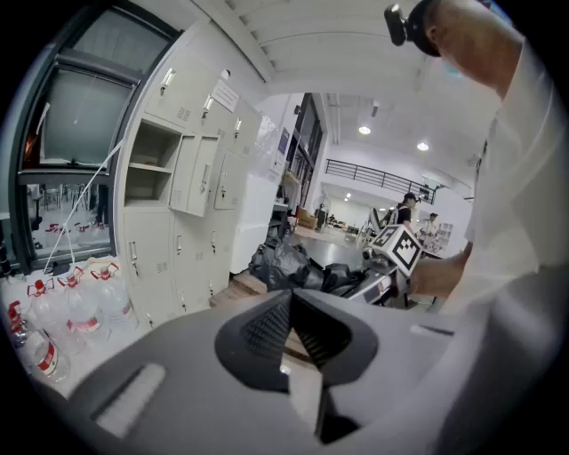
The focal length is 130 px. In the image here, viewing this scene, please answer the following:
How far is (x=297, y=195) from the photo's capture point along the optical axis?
3.191m

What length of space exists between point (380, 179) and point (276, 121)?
5.886 m

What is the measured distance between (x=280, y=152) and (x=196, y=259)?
228.8 cm

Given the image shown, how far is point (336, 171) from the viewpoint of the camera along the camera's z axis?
19.550 ft

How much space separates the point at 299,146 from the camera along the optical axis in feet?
12.137

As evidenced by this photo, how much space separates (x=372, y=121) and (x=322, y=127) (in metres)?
2.144

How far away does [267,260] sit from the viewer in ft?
0.686

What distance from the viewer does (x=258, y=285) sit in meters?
1.377

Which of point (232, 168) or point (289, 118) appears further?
point (289, 118)

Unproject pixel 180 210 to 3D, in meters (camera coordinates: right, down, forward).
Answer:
(-0.567, -0.091, 0.619)

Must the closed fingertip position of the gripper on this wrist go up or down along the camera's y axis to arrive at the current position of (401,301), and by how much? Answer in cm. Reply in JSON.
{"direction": "down", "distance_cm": 8.9}

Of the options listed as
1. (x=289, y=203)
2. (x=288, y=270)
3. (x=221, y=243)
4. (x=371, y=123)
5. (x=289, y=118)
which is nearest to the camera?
(x=288, y=270)

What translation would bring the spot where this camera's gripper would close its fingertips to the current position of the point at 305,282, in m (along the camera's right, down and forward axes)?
(0.024, 0.035, 0.094)

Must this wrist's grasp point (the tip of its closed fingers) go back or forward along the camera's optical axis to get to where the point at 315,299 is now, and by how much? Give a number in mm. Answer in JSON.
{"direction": "back", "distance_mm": 21}

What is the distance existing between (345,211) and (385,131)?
385.7cm

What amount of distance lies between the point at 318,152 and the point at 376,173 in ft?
9.695

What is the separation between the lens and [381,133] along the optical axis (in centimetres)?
426.0

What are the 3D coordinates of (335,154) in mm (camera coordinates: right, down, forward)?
(2455, -3563, 5876)

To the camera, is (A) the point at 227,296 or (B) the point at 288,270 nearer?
(B) the point at 288,270

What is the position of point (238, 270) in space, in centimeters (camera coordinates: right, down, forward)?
(-49.2, 46.3, 133.6)

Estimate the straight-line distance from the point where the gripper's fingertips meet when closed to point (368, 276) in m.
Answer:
0.170

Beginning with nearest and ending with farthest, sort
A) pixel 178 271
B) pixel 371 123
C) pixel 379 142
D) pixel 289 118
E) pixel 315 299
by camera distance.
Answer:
pixel 315 299, pixel 178 271, pixel 289 118, pixel 371 123, pixel 379 142

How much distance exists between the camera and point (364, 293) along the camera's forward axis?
17.9cm

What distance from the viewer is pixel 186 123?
0.530m

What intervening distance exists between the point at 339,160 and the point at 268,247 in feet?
23.035

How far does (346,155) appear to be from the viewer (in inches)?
226.06

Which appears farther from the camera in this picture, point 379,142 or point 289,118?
point 379,142
